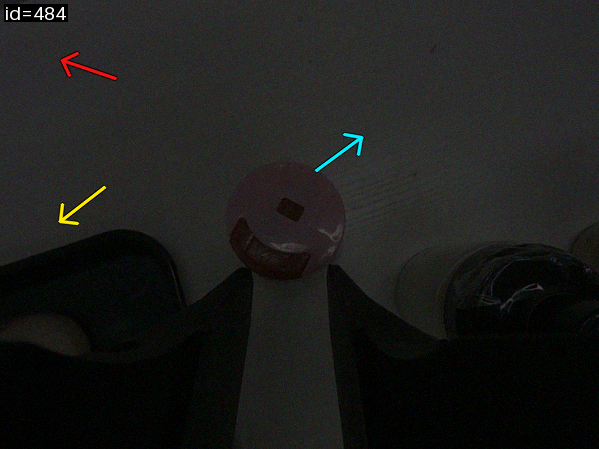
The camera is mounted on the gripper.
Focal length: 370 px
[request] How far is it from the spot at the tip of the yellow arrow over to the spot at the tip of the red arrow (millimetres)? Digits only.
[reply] 120
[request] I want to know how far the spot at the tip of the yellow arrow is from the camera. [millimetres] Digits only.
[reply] 259
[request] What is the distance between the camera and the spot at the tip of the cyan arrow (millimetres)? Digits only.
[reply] 254
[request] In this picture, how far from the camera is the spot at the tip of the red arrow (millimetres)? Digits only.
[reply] 269
